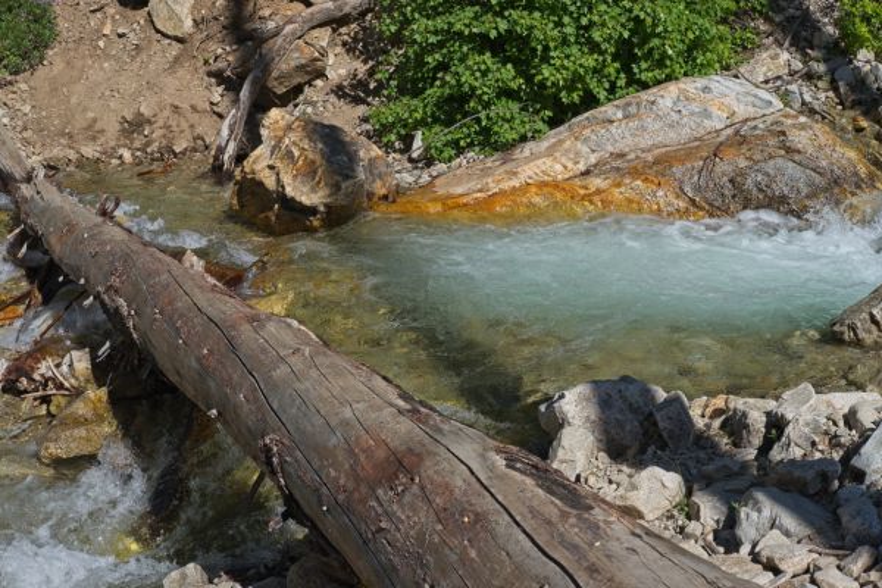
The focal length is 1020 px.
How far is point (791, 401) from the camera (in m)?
5.23
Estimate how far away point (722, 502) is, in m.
4.60
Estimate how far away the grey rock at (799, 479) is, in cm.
453.9
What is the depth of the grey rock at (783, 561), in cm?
396.5
